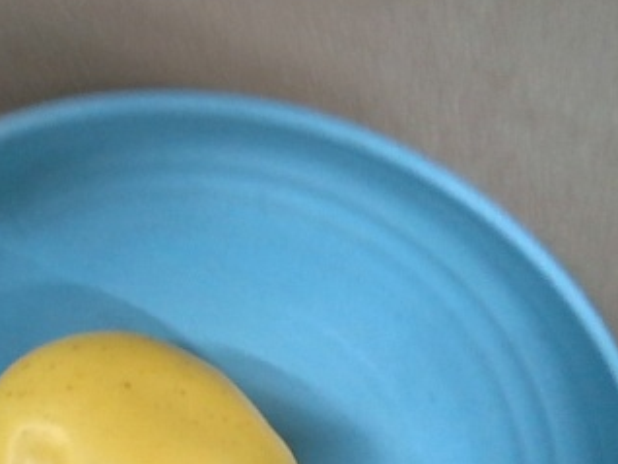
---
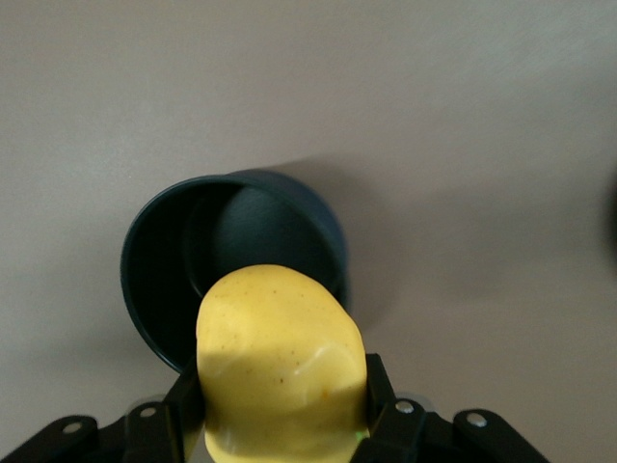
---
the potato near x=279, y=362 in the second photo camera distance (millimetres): 130
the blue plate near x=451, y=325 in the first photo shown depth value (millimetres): 162
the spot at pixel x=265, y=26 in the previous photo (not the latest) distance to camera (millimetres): 163
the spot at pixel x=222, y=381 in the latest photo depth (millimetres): 134
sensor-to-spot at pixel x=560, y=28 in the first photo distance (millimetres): 166
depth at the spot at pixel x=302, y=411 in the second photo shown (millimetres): 129
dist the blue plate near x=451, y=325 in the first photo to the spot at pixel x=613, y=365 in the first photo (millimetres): 35
